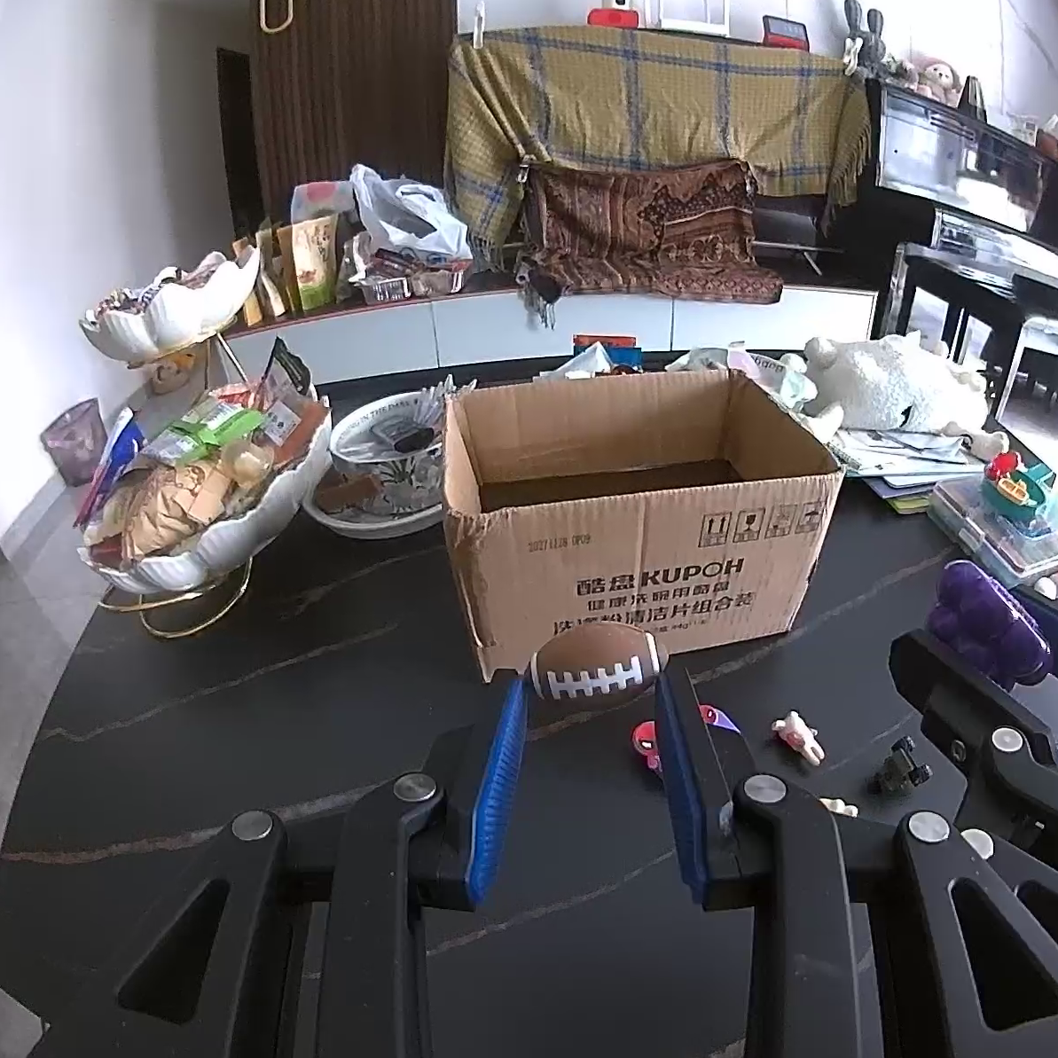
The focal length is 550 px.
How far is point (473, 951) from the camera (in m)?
0.23
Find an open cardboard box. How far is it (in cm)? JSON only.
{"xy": [639, 538], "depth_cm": 30.1}
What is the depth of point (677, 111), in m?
1.18
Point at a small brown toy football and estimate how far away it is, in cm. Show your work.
Position in the image: (599, 668)
Edge pixels: (530, 664), (667, 655)
Size in the image = √((667 - 530)² + (664 - 655)²) = 137 px
Actual size ≈ 3.1 cm
Distance = focal length × actual size / size in the image = 550 × 3.1 / 137 = 12.4 cm
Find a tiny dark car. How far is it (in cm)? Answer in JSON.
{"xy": [897, 766], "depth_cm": 27.9}
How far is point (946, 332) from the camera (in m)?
1.62
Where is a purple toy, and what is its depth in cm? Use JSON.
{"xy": [985, 620], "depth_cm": 10.2}
